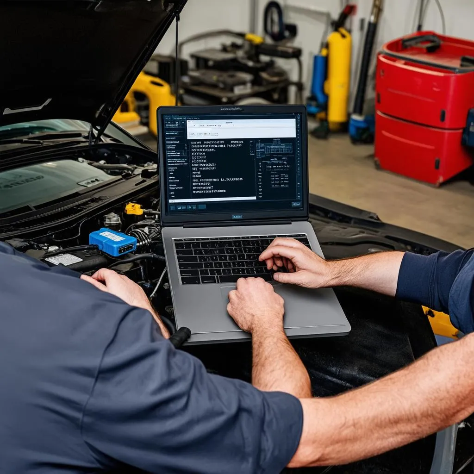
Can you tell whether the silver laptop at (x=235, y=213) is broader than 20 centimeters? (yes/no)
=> Yes
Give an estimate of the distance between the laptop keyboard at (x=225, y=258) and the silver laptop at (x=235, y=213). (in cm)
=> Approximately 14.8 centimeters.
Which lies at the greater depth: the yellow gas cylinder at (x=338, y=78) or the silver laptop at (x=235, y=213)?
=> It's the yellow gas cylinder.
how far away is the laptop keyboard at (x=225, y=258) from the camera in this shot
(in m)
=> Its depth is about 1.974 meters.
